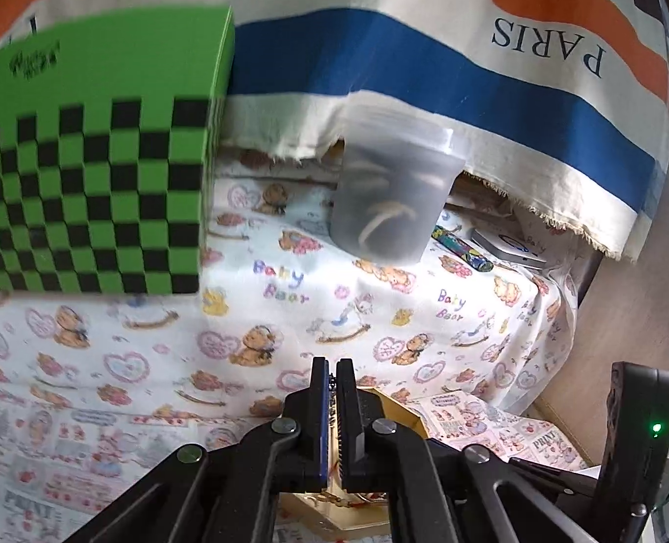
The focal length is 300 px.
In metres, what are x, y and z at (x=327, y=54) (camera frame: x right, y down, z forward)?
(-0.003, -0.133, 0.149)

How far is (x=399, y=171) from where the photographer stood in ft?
0.59

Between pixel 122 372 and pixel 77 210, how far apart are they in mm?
129

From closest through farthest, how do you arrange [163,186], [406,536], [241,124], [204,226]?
[406,536]
[163,186]
[204,226]
[241,124]

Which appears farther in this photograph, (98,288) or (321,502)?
(321,502)

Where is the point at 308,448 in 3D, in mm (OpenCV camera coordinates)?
(-7, 48, 72)

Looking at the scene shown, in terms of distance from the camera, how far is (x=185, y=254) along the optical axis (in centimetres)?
12.4

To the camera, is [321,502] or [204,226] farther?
[321,502]

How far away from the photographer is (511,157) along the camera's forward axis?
0.767 feet

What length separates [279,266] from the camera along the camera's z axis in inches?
6.92

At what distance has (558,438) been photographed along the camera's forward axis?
0.867 feet

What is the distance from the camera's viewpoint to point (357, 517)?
16.2 cm

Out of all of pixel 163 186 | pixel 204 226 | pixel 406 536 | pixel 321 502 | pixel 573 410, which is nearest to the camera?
pixel 406 536

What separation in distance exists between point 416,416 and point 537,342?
0.23m

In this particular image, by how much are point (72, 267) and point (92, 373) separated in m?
0.11

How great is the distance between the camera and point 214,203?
0.24 meters

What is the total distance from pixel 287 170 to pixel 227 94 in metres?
0.09

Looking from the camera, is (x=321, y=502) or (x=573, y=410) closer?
(x=321, y=502)

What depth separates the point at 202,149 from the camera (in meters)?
0.10

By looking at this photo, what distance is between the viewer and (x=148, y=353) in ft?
0.55

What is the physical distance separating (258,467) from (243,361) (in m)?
0.14

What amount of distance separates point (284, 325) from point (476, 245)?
211mm

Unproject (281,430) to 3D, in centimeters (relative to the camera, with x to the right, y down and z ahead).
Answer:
(-1.5, 4.4, 7.4)
